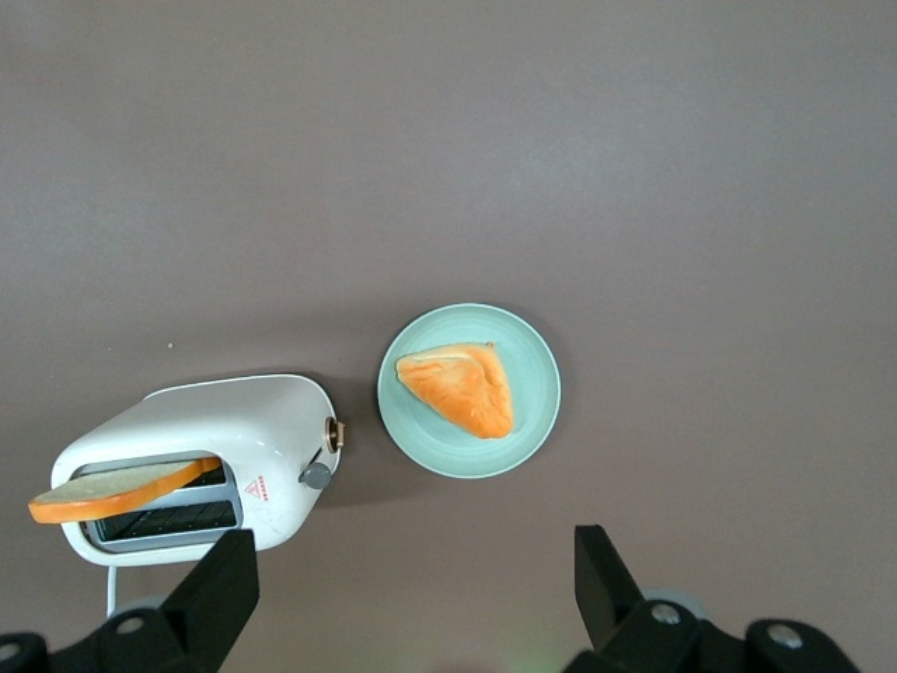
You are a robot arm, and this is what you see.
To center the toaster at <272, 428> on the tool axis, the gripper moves 15.3 cm left and 6.8 cm down.
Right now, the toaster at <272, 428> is 35.8 cm from the gripper tips.
